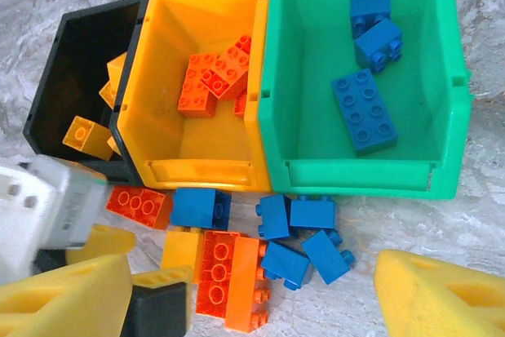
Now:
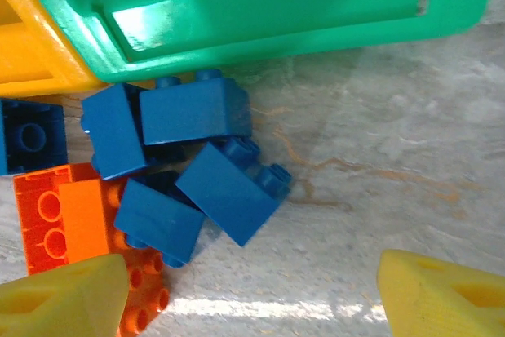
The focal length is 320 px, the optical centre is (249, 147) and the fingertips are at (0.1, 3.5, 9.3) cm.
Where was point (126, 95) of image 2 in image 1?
[284, 199]
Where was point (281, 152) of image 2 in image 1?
[354, 243]
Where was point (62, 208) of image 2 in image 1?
[233, 251]
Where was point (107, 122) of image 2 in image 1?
[272, 211]
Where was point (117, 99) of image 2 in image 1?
[279, 201]
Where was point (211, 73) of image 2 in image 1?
[327, 197]
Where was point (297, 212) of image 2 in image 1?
[360, 279]
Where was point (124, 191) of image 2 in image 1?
[267, 248]
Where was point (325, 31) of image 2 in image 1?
[385, 190]
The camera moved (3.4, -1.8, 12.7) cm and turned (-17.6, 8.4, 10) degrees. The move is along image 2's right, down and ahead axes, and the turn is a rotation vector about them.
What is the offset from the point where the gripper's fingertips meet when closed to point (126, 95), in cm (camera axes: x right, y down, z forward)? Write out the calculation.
Same point in image 1: (284, 199)
Lens distortion: small
Corrected for the turn = (284, 199) rotated by (17.6, -8.4, -10) degrees = (237, 97)
Disparity in x = 237 - 126 = 111 px
Pixels from centre = 237 - 249 = -12 px
Depth = (focal length * move right - pixels from centre * move ahead) / disparity = (320 * 3.4 - (-12) * 12.7) / 111 = (1088 - (-152.4)) / 111 = 1240.4 / 111 = 11.2 cm
Right of the camera = (x - centre x) * depth / focal length = (126 - 249) * 11.2 / 320 = -4.3 cm
Down from the camera = (y - centre y) * depth / focal length = (95 - 147) * 11.2 / 320 = -1.8 cm
Offset = (right, down, depth) - fingertips = (-4.3, -1.8, 11.2) - (0.1, 3.5, 9.3) = (-4.4, -5.3, 1.9) cm
Between the fingers? no
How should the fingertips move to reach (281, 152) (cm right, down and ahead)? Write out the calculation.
Same point in image 1: (354, 243)
Lens distortion: small
Corrected for the turn = (354, 243) rotated by (17.6, -8.4, -10) degrees = (307, 127)
Disparity in x = 307 - 281 = 26 px
Pixels from centre = 307 - 249 = 58 px
Depth = (focal length * move right - pixels from centre * move ahead) / disparity = (320 * 3.4 - 58 * 12.7) / 26 = (1088 - 736.6) / 26 = 351.4 / 26 = 13.5 cm
Right of the camera = (x - centre x) * depth / focal length = (281 - 249) * 13.5 / 320 = 1.4 cm
Down from the camera = (y - centre y) * depth / focal length = (152 - 147) * 13.5 / 320 = 0.2 cm
Offset = (right, down, depth) - fingertips = (1.4, 0.2, 13.5) - (0.1, 3.5, 9.3) = (1.3, -3.3, 4.2) cm
Between the fingers? no
